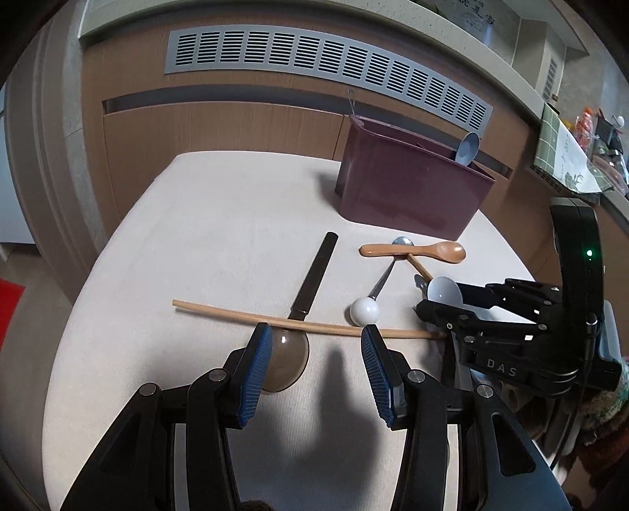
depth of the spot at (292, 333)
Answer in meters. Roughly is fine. I'd say 0.15 m.
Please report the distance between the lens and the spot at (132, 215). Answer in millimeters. About 204 mm from the camera.
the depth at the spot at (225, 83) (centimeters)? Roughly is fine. That's 27 cm.
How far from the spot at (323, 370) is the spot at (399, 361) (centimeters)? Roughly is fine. Approximately 7 cm.
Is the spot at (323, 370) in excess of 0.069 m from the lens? Yes
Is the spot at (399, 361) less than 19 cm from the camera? Yes
